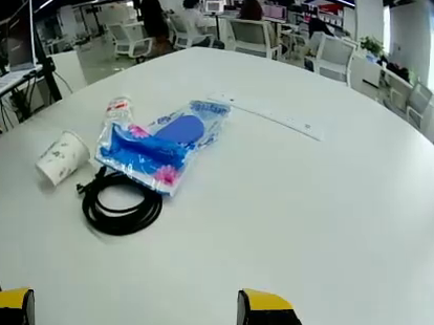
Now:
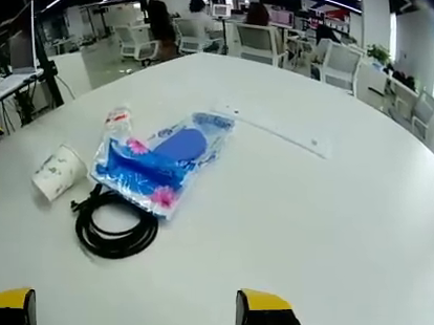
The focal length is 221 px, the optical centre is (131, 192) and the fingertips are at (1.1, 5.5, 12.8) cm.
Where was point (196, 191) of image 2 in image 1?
[197, 170]
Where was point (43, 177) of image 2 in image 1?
[47, 161]
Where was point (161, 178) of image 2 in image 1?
[164, 158]
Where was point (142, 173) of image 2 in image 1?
[144, 154]
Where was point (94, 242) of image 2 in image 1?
[101, 220]
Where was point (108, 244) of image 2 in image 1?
[114, 221]
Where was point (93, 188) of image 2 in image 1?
[98, 170]
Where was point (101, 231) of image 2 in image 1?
[106, 209]
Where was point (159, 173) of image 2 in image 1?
[161, 153]
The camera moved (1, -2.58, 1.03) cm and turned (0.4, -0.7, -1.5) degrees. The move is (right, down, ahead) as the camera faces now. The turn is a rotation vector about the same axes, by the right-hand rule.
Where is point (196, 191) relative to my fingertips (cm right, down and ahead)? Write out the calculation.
Match in image 1: (197, 170)
Lens distortion: small
With the camera's turn undone = (197, 170) rotated by (-0.4, 0.7, 1.5) degrees = (200, 173)
Parallax in y = 173 - 191 = -18 px
Pixels from centre = 173 - 192 = -19 px
Depth = (focal length · move down - pixels from centre · move ahead) / parallax = (221 · (-2.58) - (-19) · 1.03) / (-18) = (-570.18 - (-19.57)) / (-18) = -550.61 / (-18) = 30.6 cm
Right of the camera ≈ 9.3 cm
Down from the camera ≈ -0.2 cm
Offset = (right, down, depth) - fingertips = (9.3, -0.2, 30.6) - (1.1, 5.5, 12.8) = (8.2, -5.7, 17.8) cm
Is that point where the fingertips would close? no
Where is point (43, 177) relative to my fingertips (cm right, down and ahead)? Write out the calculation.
Match in image 1: (47, 161)
Lens distortion: too large to triangulate
Depth ≈ 32.5 cm
Right of the camera ≈ -13.7 cm
Down from the camera ≈ -2.4 cm
Offset = (right, down, depth) - fingertips = (-13.7, -2.4, 32.5) - (1.1, 5.5, 12.8) = (-14.8, -7.9, 19.7) cm
Is that point where the fingertips would close? no
